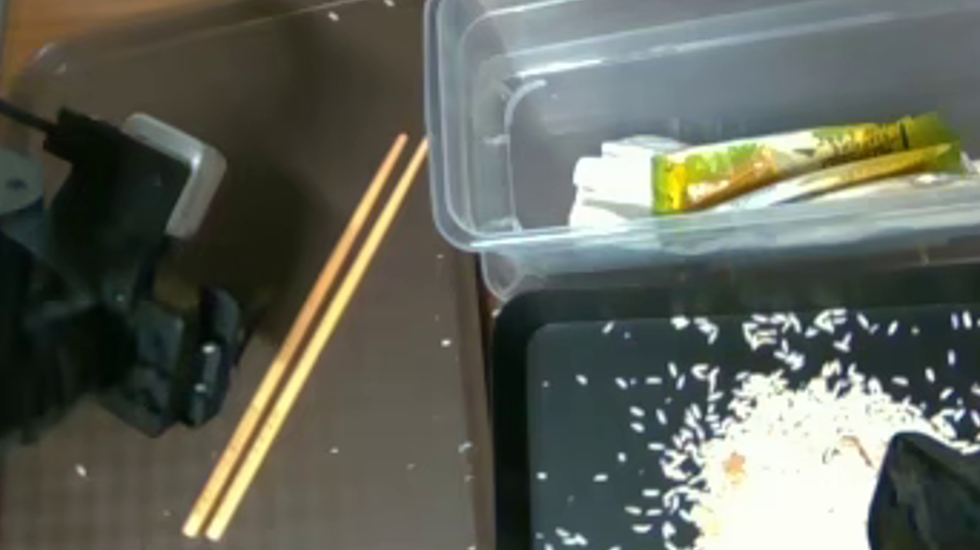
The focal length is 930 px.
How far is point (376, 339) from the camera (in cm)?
48.7
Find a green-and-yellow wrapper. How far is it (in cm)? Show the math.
Pixel: (706, 176)
Endpoints: (653, 185), (955, 135)
Apparent span = √((955 - 653)² + (185 - 135)²) = 306 px
Physical span ≈ 13.1 cm
Distance = focal length × physical span / apparent span = 930 × 13.1 / 306 = 39.8 cm
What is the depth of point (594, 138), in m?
0.482
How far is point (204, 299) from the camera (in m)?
0.406
